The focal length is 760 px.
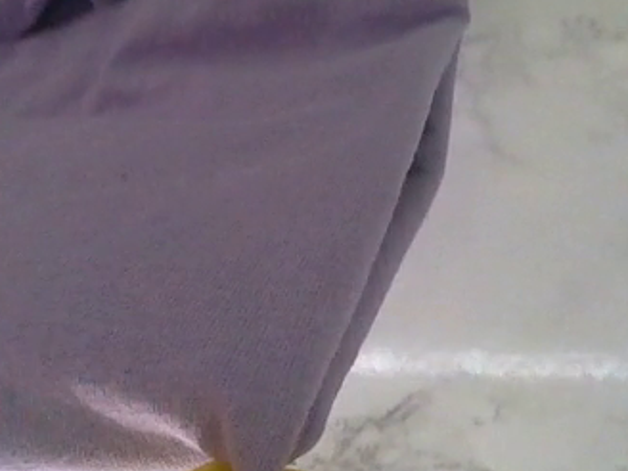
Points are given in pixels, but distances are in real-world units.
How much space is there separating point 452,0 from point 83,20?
11.2 centimetres

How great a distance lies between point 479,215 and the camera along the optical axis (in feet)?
0.717

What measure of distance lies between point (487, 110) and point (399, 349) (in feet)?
0.254

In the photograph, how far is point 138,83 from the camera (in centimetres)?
20.2

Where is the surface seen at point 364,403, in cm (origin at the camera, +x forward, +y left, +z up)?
(24.6, -1.6, -5.4)

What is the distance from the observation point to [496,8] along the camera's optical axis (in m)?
0.202

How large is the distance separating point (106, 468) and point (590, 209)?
0.147m

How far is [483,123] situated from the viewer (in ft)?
0.693

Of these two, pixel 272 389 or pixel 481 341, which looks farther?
pixel 481 341

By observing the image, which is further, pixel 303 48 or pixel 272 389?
pixel 303 48

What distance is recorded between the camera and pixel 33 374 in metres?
0.122

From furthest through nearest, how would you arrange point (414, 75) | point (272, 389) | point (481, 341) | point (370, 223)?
1. point (481, 341)
2. point (414, 75)
3. point (370, 223)
4. point (272, 389)

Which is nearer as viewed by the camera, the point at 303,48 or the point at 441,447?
the point at 303,48

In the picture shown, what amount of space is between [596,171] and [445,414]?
0.283 feet

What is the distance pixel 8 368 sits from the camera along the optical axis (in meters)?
0.124

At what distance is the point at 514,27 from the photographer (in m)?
0.202

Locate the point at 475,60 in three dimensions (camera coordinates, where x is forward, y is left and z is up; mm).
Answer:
(207, -43, 48)

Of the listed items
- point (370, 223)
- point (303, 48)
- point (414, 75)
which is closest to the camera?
point (370, 223)

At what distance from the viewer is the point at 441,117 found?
0.677 ft

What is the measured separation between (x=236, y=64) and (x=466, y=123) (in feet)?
0.216

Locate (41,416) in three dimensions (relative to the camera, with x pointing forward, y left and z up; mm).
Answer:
(119, 44, -29)

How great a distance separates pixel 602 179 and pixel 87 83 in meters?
0.144

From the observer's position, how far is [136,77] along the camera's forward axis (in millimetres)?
203
